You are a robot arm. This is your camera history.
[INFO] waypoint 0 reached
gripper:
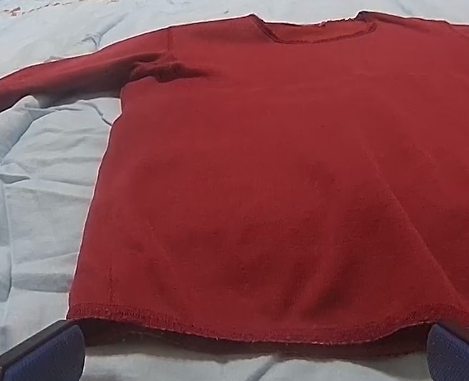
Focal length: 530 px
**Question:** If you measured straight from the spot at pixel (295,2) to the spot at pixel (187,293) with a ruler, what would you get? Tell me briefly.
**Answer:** 67.2 centimetres

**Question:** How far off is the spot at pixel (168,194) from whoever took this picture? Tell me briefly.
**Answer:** About 32.0 centimetres.

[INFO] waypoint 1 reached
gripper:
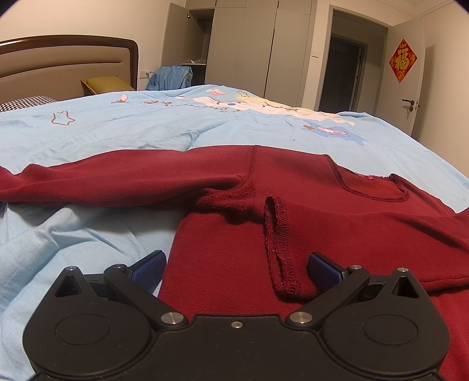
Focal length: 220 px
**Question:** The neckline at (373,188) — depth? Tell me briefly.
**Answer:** Approximately 27.6 centimetres.

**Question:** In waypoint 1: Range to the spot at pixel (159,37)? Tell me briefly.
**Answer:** Estimated at 197.2 centimetres.

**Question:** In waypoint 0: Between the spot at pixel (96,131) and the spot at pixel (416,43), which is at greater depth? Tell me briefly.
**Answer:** Probably the spot at pixel (416,43).

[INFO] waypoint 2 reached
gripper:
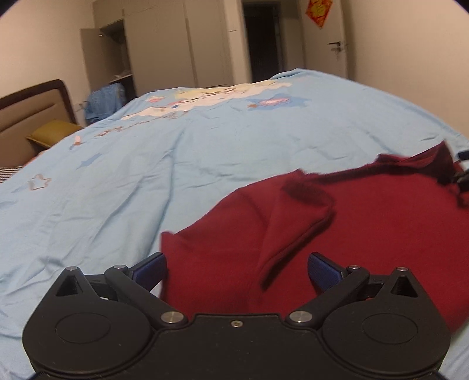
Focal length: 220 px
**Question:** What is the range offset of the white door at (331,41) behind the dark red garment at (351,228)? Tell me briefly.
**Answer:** The white door at (331,41) sits 149.6 centimetres further back.

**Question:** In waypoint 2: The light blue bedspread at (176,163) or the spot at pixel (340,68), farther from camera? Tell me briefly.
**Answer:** I think the spot at pixel (340,68).

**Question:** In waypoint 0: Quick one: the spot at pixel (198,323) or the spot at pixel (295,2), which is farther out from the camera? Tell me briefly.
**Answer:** The spot at pixel (295,2) is further away.

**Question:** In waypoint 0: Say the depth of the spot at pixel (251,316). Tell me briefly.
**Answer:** The depth is 26.0 centimetres.

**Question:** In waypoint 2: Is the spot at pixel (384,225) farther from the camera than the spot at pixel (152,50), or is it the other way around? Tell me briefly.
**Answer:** My answer is the spot at pixel (152,50).

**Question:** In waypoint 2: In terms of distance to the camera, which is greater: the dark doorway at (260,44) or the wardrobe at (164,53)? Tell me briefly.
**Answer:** The dark doorway is the farther one.

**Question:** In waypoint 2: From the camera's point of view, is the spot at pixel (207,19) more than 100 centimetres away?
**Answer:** Yes.

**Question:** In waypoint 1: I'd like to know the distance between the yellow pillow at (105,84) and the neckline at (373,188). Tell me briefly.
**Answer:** 172.7 centimetres

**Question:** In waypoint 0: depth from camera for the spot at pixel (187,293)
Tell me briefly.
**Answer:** It's about 26.5 centimetres away.

